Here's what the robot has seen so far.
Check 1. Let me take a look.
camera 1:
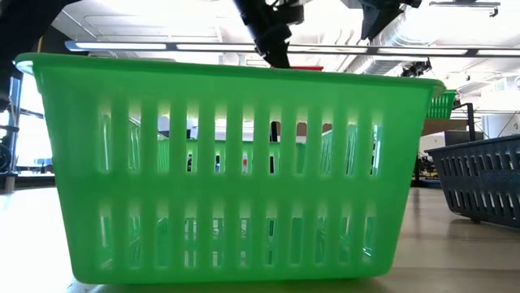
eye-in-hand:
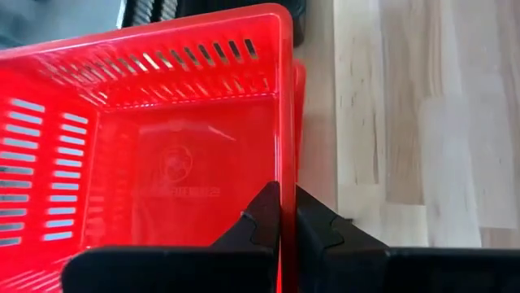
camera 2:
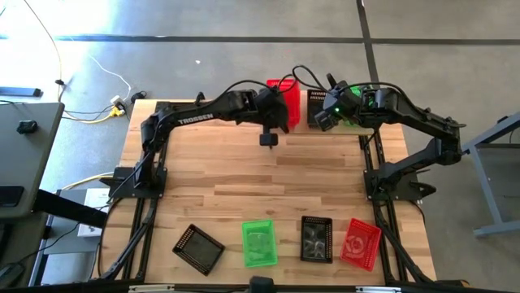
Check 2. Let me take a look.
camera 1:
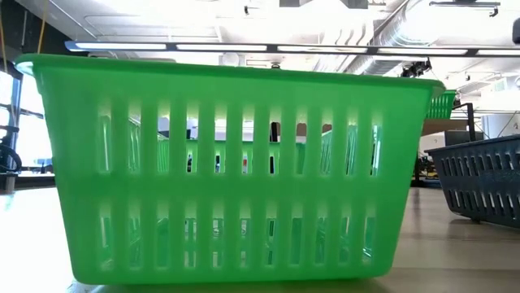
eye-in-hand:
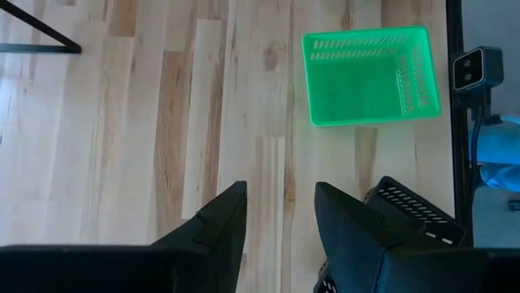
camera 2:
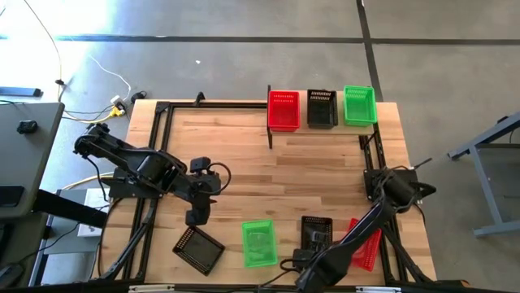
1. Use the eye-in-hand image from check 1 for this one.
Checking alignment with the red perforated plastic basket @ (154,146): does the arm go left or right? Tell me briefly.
Left, as far as I can tell.
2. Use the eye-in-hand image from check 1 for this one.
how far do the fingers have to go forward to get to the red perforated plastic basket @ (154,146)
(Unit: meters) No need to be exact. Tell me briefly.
0.10 m or so.
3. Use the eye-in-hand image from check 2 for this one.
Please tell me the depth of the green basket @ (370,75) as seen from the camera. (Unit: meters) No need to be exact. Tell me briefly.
0.36 m or so.
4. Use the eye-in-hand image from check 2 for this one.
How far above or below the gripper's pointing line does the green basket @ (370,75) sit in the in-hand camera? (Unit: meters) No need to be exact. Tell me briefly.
Approximately 0.03 m up.
